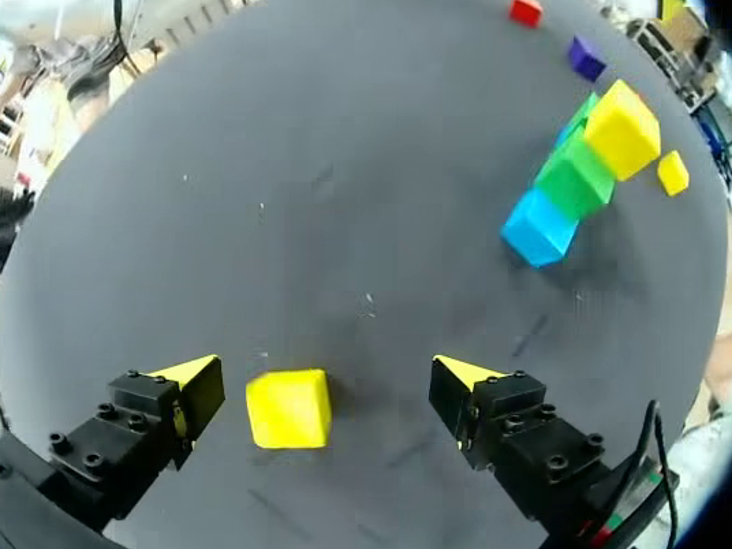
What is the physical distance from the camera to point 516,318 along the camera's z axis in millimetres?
137

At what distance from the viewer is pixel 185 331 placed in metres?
0.140

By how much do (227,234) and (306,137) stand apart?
74 millimetres

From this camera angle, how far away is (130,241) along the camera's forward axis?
0.149m

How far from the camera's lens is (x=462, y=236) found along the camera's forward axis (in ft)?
0.472

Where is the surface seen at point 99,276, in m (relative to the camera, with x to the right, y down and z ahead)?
(-0.197, 0.005, 0.147)

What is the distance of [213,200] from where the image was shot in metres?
0.151

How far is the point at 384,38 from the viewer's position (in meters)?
0.169

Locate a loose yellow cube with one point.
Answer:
(288, 410)

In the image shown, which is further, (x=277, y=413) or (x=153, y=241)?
(x=153, y=241)

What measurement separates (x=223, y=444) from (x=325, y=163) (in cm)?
17.3

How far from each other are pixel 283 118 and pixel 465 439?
19.0cm

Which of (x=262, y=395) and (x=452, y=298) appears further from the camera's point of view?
(x=452, y=298)

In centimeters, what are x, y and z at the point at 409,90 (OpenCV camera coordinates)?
(3.1, -11.8, 15.9)

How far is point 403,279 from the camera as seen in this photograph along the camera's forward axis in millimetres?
141

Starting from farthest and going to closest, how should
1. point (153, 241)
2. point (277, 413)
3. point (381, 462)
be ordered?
1. point (153, 241)
2. point (381, 462)
3. point (277, 413)

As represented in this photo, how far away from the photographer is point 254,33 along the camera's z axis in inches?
6.94

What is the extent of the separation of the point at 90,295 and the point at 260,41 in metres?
0.252
